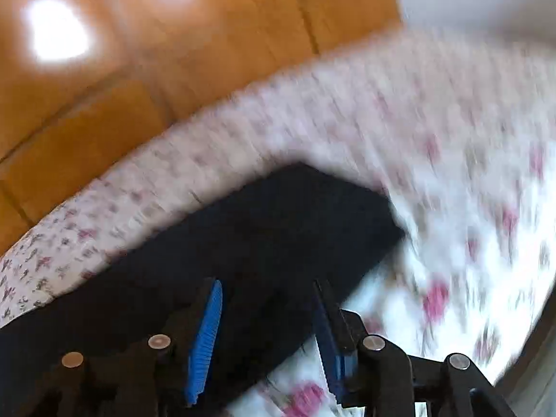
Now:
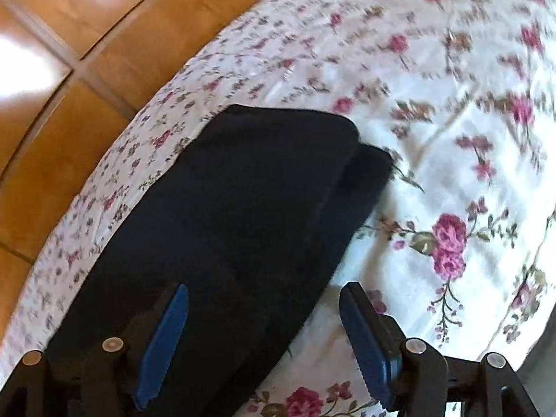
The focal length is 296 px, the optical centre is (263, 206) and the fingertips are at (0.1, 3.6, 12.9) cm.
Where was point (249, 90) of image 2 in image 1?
[297, 144]
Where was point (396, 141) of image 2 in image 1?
[413, 221]
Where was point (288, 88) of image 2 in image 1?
[333, 153]
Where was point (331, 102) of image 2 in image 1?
[368, 176]
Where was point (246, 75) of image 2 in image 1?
[296, 130]
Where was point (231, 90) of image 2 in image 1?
[280, 138]
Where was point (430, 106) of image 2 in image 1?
[442, 202]
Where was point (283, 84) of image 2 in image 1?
[329, 148]
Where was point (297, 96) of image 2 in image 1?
[341, 165]
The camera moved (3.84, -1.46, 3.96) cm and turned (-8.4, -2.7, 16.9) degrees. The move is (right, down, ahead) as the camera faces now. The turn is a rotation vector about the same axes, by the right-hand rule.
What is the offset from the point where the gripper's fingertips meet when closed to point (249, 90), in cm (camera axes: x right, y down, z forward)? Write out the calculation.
Match in image 1: (297, 144)
Lens distortion: small
Corrected for the turn = (297, 144) rotated by (8.4, 2.7, -16.9) degrees = (286, 87)
Parallax in x = 286 - 249 = 37 px
Pixels from centre = 286 - 263 = 23 px
Depth = (focal length * move right - pixels from centre * move ahead) / parallax = (296 * 3.84 - 23 * 3.96) / 37 = (1136.64 - 91.08) / 37 = 1045.56 / 37 = 28.3 cm
Right of the camera ≈ -1.4 cm
Down from the camera ≈ -11.7 cm
From the fingertips = (right, down, depth) - fingertips = (-1.4, -11.7, 28.3) - (0.1, 3.6, 12.9) = (-1.5, -15.3, 15.4) cm
Between the fingers? no
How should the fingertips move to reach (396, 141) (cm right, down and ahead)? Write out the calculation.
Match in image 1: (413, 221)
Lens distortion: too large to triangulate
Depth by eye ≈ 14.4 cm
Right of the camera ≈ 7.1 cm
Down from the camera ≈ -3.5 cm
From the fingertips = (right, down, depth) - fingertips = (7.1, -3.5, 14.4) - (0.1, 3.6, 12.9) = (7.0, -7.1, 1.5) cm
Between the fingers? no
